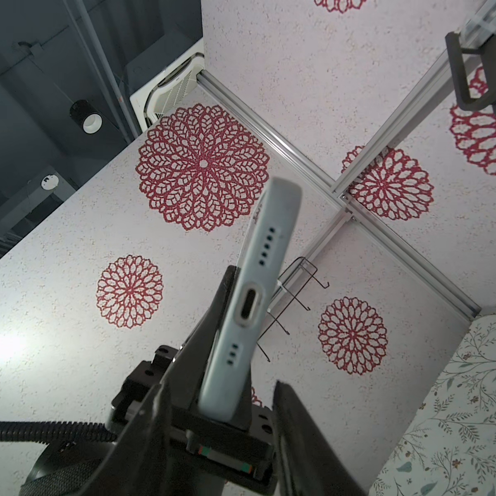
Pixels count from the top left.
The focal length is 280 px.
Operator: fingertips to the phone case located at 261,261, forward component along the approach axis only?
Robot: 0.7 cm.
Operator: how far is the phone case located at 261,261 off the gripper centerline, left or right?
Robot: 1.2 cm right.
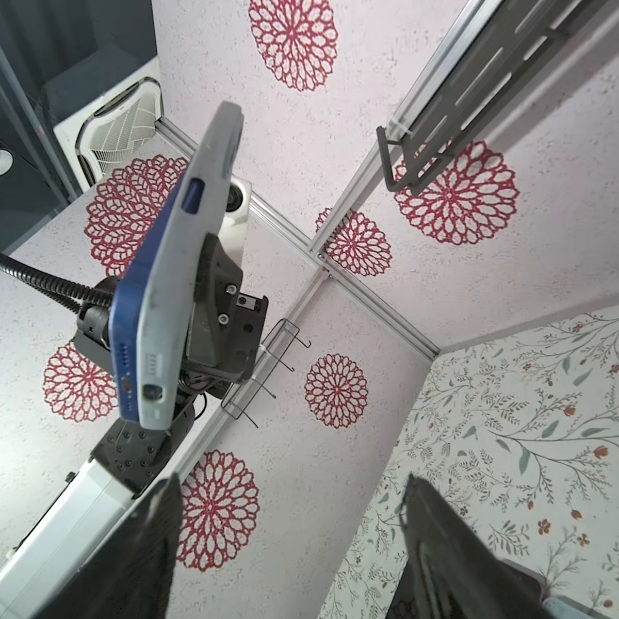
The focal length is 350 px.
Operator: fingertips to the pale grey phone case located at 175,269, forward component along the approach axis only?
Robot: 3.5 cm.
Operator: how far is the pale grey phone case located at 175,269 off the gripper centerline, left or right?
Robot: 3.4 cm left.
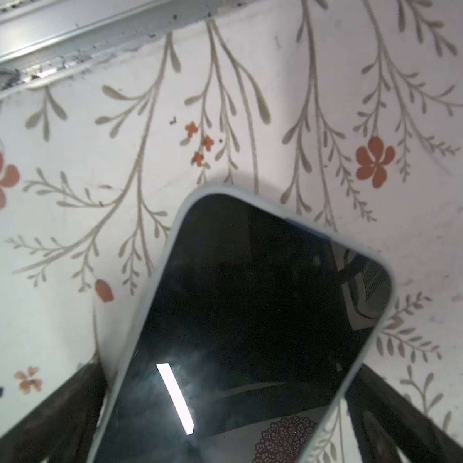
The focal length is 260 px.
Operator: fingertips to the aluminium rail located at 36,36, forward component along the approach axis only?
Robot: 4.8 cm.
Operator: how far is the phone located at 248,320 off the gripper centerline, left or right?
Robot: 0.9 cm right.
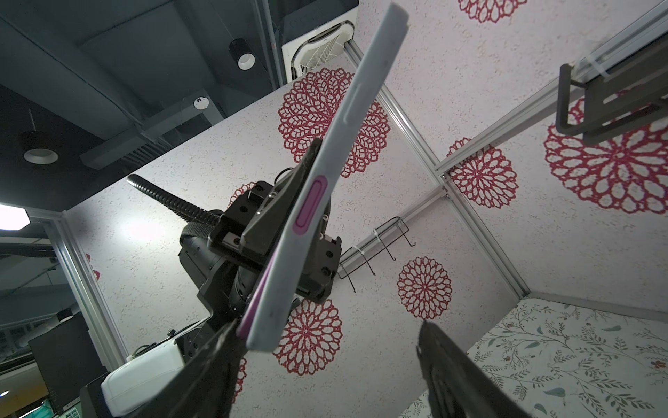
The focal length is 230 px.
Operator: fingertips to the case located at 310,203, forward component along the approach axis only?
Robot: 1.4 cm.
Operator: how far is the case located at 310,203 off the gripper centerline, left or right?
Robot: 0.7 cm left.
